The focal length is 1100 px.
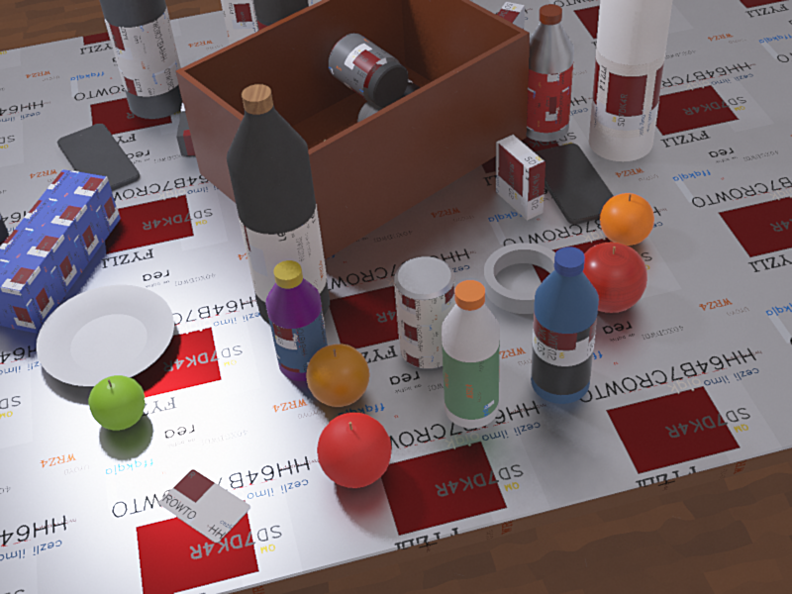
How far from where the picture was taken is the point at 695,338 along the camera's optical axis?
1273 mm

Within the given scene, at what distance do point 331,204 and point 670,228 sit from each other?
17.08 inches

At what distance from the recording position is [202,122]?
1433 mm

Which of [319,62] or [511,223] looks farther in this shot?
[319,62]

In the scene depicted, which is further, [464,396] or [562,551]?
[562,551]

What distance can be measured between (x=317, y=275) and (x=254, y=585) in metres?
0.37

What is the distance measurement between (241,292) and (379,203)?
211 millimetres

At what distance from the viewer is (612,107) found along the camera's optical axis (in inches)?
56.92

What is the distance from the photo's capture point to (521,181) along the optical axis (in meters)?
1.40

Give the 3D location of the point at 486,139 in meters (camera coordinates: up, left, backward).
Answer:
(0.214, -0.123, -1.491)

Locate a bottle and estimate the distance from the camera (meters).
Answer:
(470,358), 1.119 meters

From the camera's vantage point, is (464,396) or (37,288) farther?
(37,288)

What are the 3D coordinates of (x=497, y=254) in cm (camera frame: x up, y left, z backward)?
(5.2, -12.5, -135.4)

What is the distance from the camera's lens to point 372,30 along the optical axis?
160.0 centimetres

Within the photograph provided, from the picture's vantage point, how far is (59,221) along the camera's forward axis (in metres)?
1.37

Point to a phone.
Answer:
(574, 183)

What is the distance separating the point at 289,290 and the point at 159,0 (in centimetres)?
57.5

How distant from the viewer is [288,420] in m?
1.22

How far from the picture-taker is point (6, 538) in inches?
44.77
